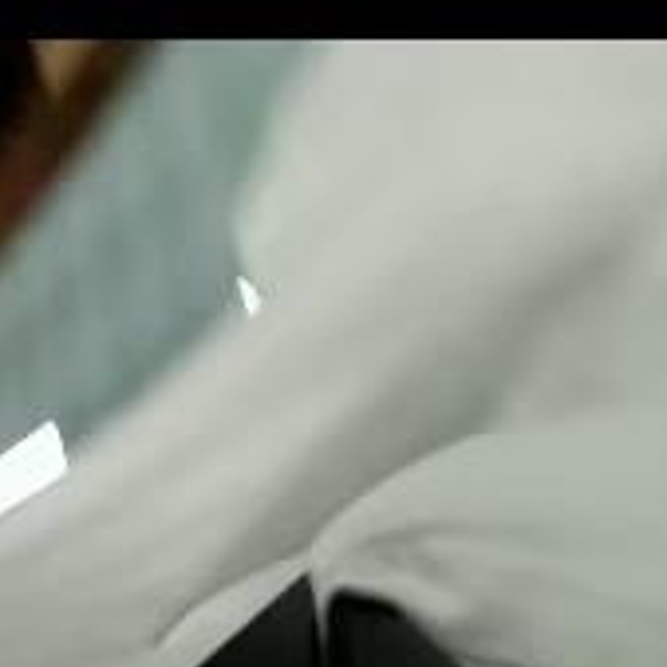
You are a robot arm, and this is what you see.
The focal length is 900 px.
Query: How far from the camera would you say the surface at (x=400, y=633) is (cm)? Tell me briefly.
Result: It's 15.4cm away.
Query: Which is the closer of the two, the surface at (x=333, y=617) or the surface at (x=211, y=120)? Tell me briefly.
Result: The surface at (x=333, y=617) sits closer.
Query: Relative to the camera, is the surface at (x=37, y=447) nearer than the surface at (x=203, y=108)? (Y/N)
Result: N
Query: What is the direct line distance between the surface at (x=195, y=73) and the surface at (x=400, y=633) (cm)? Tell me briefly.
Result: Somewhere around 36.9cm.
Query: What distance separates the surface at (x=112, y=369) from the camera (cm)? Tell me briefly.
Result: It's about 51.1cm away.
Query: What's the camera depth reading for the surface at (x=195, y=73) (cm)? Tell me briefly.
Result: Close to 46.5cm.
